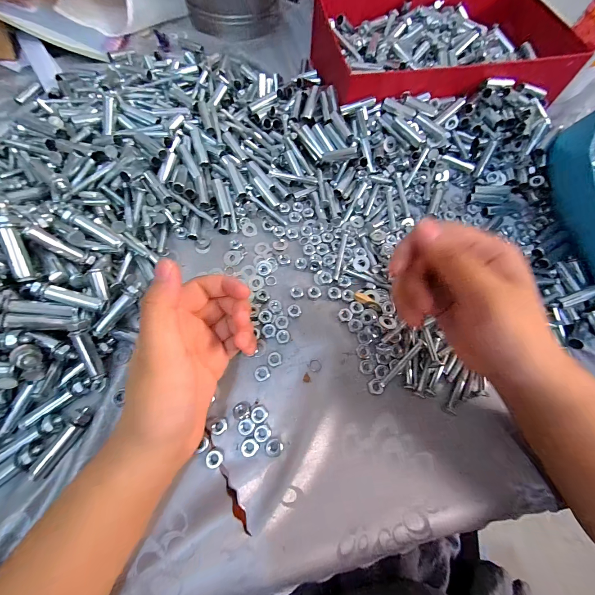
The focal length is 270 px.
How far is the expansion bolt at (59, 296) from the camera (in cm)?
22.2
